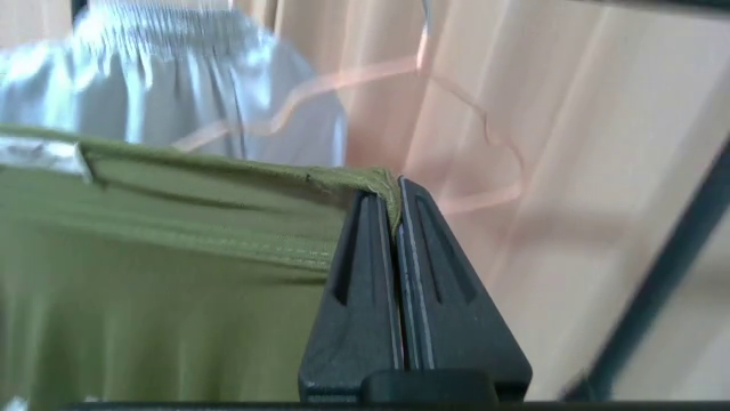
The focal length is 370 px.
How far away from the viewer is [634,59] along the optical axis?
381 mm

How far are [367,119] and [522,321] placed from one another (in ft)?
1.194

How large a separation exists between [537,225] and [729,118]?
0.217 meters

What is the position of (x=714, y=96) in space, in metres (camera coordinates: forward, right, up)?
(0.373, 0.362, 0.115)

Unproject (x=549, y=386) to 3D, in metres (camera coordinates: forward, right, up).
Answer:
(0.555, 0.284, -0.270)

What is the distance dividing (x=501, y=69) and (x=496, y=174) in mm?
127

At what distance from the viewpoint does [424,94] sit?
470 mm

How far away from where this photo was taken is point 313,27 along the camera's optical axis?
1.589 ft

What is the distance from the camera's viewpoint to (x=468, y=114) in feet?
1.506

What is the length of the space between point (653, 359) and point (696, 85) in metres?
0.350

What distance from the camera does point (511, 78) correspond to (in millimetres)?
427

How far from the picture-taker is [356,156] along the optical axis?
0.530 m

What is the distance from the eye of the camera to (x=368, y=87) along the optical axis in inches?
19.14

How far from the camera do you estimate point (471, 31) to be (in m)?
0.426

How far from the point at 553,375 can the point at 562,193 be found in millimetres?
282

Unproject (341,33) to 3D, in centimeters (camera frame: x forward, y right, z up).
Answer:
(46.9, -2.6, 22.3)

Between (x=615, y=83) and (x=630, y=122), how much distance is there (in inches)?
1.82

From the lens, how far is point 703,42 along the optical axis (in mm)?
358
